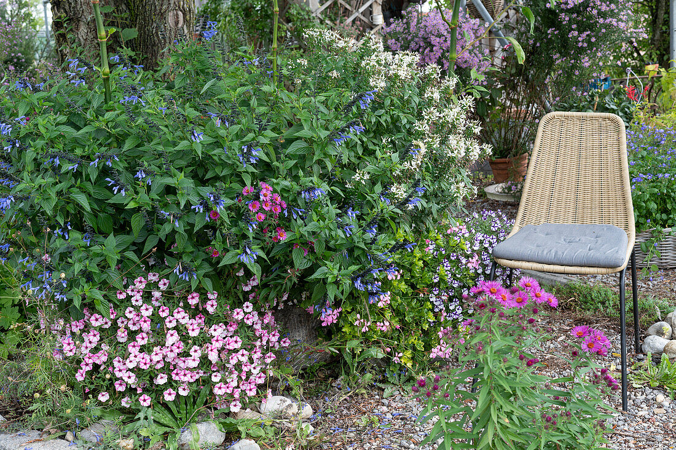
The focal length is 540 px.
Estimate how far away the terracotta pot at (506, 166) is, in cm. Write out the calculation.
Edges: (489, 163), (528, 156)
Real size ≈ 37.9 cm
Size in pixels = sqrt((528 - 489)^2 + (163 - 156)^2) = 40 px
Depth = focal length * real size / size in pixels = 540 * 37.9 / 40 = 511.6 cm
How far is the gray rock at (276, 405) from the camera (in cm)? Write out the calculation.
Edges: (259, 407), (297, 409)
Real size ≈ 13.8 cm
Size in pixels = sqrt((297 - 259)^2 + (409 - 407)^2) = 38 px
Depth = focal length * real size / size in pixels = 540 * 13.8 / 38 = 196.1 cm
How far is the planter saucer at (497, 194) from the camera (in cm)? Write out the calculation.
Edges: (484, 189), (519, 195)
Real size ≈ 32.6 cm
Size in pixels = sqrt((519 - 484)^2 + (195 - 189)^2) = 36 px
Depth = focal length * real size / size in pixels = 540 * 32.6 / 36 = 489.0 cm
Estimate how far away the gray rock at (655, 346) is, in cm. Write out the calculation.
Edges: (643, 340), (669, 340)
Real size ≈ 11.9 cm
Size in pixels = 669 - 643 = 26 px
Depth = focal length * real size / size in pixels = 540 * 11.9 / 26 = 247.2 cm
